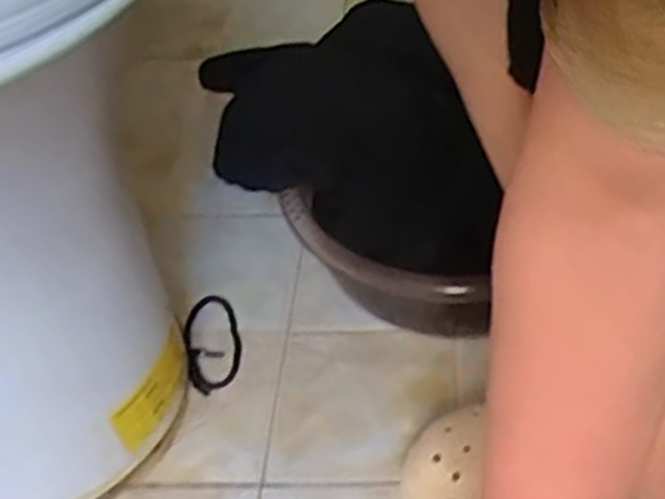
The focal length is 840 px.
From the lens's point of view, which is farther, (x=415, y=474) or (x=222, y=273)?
(x=222, y=273)

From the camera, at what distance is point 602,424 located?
0.322 meters

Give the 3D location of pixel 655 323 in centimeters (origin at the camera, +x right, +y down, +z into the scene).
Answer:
(12.4, 2.9, 31.3)

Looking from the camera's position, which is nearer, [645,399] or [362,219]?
[645,399]

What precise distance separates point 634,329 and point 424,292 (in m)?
0.316

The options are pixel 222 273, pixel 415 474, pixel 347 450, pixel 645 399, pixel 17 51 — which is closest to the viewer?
pixel 645 399

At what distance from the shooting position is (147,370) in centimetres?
65.2

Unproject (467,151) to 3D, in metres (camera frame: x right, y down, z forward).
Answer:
(0.103, -0.075, 0.636)

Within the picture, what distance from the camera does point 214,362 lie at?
0.735 m

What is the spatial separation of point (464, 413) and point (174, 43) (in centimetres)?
66.0

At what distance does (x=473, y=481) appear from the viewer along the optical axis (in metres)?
0.573

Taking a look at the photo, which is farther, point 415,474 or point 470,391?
point 470,391

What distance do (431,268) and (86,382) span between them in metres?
0.257

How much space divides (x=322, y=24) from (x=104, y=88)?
2.437 ft

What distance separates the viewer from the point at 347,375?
70.7 cm

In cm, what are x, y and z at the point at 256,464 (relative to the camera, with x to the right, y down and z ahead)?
(-5.6, 16.4, 65.5)

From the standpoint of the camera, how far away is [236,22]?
1117 millimetres

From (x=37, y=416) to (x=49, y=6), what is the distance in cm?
32.3

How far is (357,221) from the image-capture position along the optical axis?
24.34 inches

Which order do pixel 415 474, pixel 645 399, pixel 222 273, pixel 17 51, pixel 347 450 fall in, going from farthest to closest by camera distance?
1. pixel 222 273
2. pixel 347 450
3. pixel 415 474
4. pixel 17 51
5. pixel 645 399

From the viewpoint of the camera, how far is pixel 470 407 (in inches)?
23.87

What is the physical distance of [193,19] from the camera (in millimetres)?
1084

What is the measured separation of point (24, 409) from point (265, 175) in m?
0.253
